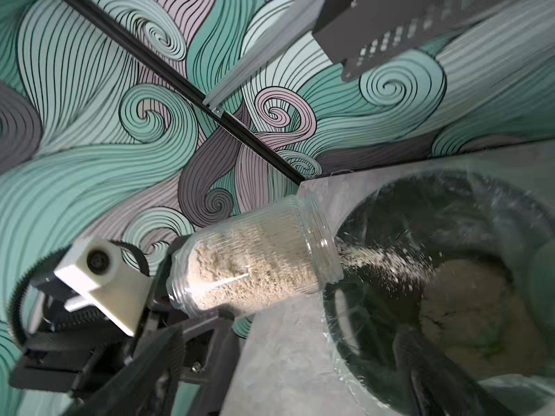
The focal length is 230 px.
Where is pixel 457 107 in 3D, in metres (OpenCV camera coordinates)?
(0.321, -0.166, 0.404)

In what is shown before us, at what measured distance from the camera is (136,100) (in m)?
0.600

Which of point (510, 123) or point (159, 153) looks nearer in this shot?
point (510, 123)

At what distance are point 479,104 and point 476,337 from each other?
0.344 m

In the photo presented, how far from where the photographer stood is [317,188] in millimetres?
756

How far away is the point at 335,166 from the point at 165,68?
538 mm

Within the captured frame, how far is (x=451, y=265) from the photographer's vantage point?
340 millimetres

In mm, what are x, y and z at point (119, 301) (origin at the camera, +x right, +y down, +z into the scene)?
(-133, 74, 202)

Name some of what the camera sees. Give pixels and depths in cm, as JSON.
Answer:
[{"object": "new oatmeal stream", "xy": [381, 257], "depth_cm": 32.2}]

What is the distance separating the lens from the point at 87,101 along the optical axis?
542 millimetres

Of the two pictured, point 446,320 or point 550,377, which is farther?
point 446,320

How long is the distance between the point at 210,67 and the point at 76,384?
0.600 metres

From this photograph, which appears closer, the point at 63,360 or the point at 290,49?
the point at 63,360

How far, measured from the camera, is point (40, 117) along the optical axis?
1.635 ft

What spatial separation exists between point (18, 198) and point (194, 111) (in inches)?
16.62

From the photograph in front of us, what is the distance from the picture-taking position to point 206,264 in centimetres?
17.3

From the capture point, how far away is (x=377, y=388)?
18.6 centimetres

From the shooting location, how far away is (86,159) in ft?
1.784
